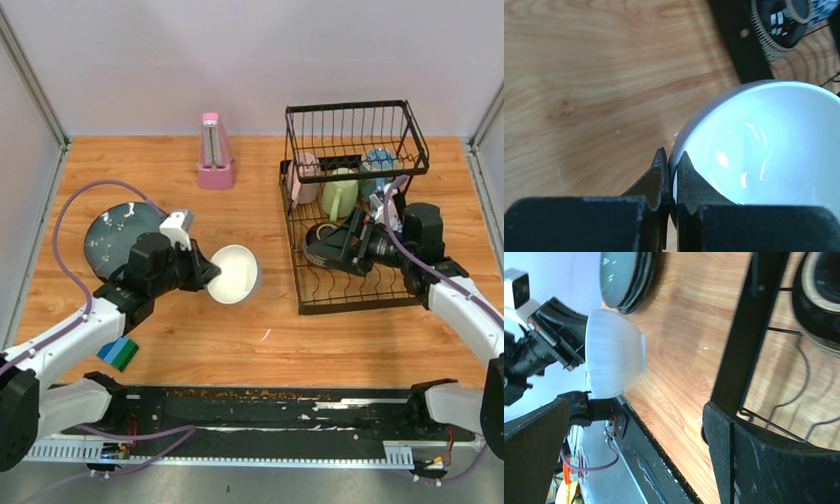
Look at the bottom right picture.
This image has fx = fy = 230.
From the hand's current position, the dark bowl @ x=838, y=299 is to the right.
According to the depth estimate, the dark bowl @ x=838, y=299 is 126 millimeters from the camera.
